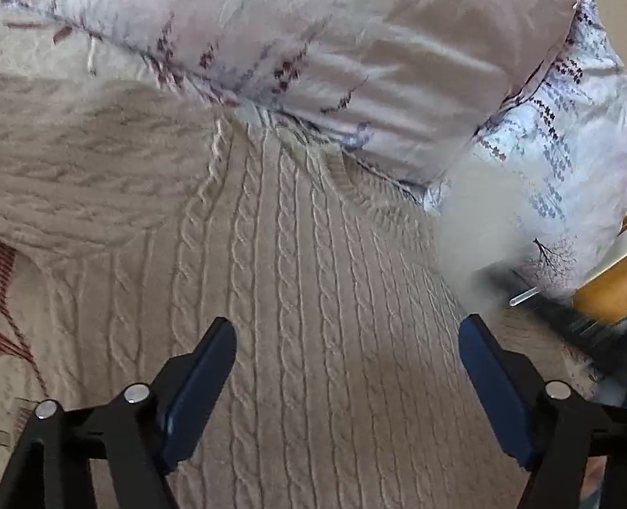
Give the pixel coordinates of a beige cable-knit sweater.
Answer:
(306, 328)

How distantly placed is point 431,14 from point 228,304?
0.258 metres

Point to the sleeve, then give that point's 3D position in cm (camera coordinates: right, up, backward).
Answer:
[477,214], at (19.1, 4.5, -37.4)

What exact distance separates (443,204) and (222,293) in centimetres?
29.5

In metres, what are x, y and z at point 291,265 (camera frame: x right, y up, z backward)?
(-0.013, -0.006, -0.209)

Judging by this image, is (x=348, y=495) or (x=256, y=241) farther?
(x=256, y=241)

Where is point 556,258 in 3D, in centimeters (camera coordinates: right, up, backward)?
(34.6, -1.2, -41.3)

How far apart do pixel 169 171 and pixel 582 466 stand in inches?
8.49

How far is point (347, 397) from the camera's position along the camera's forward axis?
17.8cm

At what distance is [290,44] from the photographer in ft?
0.736

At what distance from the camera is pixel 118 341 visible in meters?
0.124

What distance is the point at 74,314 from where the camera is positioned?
117 mm

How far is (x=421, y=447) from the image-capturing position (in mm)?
184

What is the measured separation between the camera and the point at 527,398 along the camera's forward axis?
0.066m

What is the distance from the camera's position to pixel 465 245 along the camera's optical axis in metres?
0.383

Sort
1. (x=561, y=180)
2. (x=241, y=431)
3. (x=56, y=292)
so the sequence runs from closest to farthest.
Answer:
(x=56, y=292) → (x=241, y=431) → (x=561, y=180)

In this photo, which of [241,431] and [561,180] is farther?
[561,180]

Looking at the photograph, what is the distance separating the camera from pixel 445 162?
360 mm

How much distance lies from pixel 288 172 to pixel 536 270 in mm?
389
